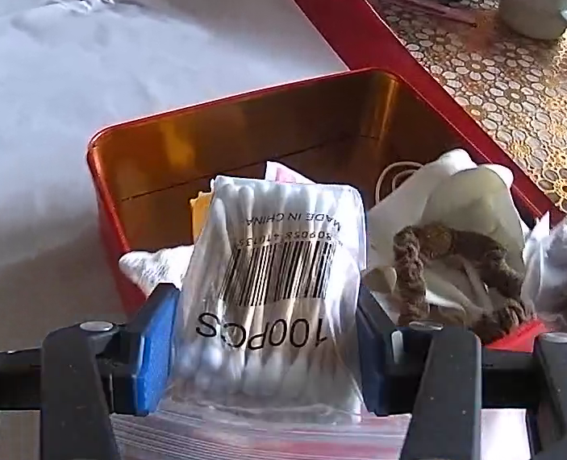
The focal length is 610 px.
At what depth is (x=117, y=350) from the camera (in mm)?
102

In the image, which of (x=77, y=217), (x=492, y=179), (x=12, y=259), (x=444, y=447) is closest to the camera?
(x=444, y=447)

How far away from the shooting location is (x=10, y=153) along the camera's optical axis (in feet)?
1.153

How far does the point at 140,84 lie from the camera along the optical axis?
0.407 m

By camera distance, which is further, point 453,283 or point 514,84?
point 514,84

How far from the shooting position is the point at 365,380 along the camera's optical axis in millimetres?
110

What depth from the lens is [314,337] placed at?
0.135m

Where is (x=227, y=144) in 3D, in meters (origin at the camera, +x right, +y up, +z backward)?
(-0.030, 0.046, -0.324)

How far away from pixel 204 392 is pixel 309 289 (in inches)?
1.35

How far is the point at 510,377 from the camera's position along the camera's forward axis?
9.0 centimetres

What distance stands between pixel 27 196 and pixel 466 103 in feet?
1.001

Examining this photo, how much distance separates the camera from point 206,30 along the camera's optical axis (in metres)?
0.458

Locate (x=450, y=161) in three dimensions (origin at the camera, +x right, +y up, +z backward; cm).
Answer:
(7.5, 2.9, -26.1)

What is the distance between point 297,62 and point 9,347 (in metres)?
0.285

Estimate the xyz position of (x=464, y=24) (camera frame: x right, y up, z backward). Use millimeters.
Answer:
(165, 181, -503)

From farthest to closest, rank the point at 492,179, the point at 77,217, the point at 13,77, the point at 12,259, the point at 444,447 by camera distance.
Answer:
the point at 13,77
the point at 77,217
the point at 12,259
the point at 492,179
the point at 444,447

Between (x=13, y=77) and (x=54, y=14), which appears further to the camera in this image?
(x=54, y=14)

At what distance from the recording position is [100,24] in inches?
17.95

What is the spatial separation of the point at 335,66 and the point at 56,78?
0.205 metres

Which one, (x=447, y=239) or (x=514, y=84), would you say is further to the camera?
(x=514, y=84)

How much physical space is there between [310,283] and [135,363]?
54 mm

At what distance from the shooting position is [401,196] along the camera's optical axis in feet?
0.863

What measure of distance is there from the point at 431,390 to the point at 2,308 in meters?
0.253
